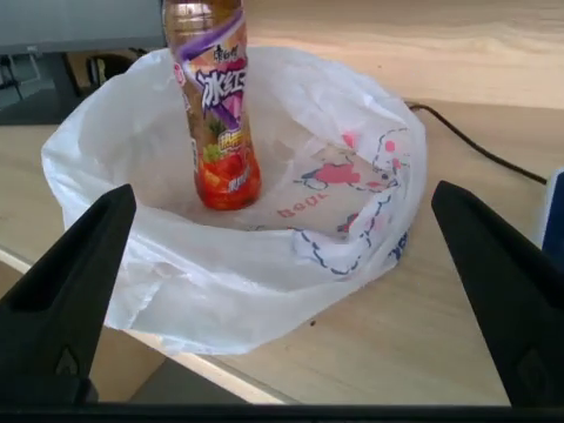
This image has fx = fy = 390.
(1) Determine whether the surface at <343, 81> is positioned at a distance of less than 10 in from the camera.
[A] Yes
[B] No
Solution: B
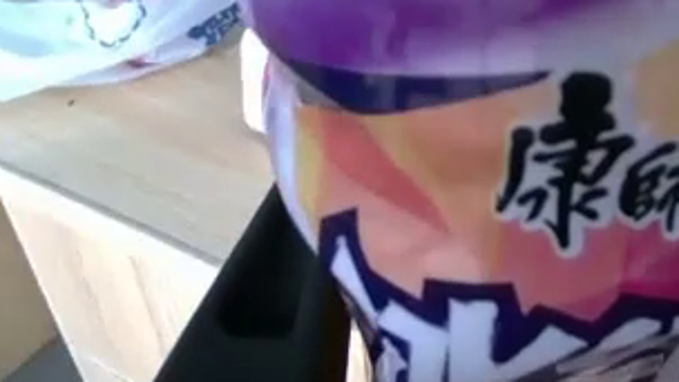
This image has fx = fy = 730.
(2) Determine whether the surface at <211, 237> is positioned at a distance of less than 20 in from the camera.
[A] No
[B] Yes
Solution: B
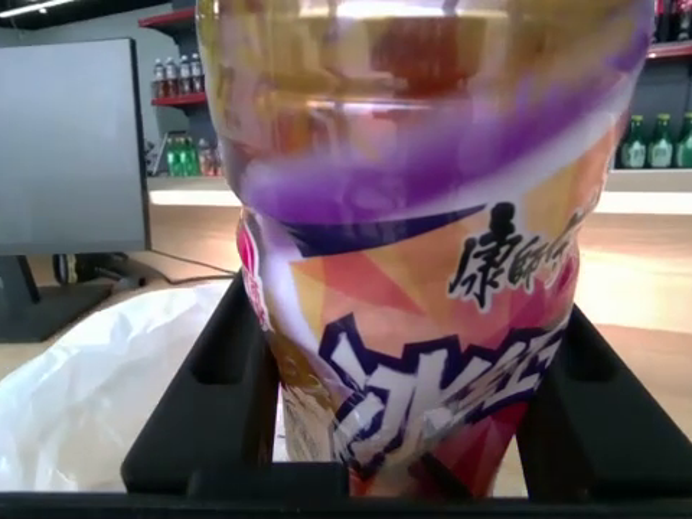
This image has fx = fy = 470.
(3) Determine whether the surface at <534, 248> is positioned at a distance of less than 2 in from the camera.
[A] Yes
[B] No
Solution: B
